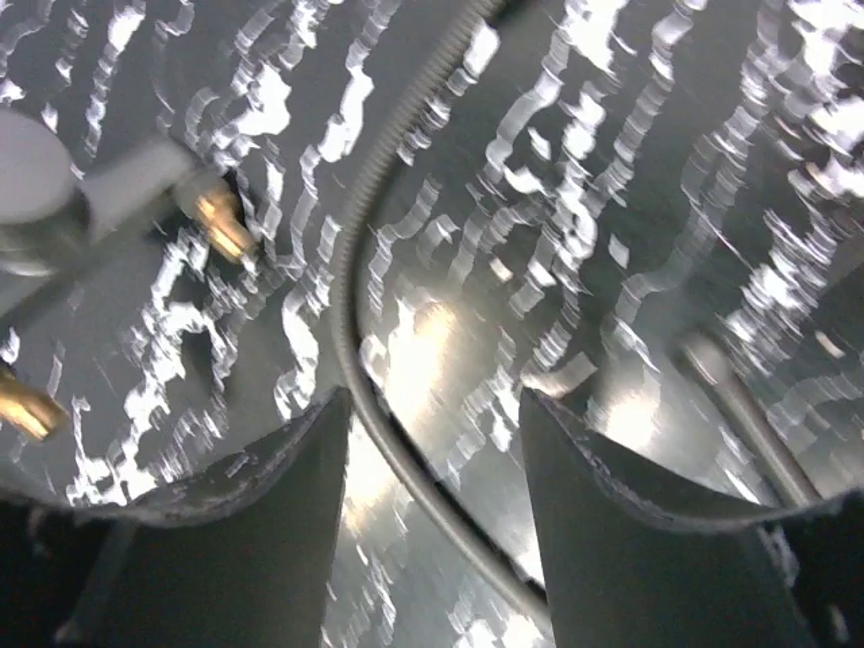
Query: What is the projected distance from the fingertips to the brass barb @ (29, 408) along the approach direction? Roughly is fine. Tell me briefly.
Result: Something like 0.05 metres.
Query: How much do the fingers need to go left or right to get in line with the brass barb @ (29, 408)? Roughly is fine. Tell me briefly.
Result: 0.20 metres to the left or so.
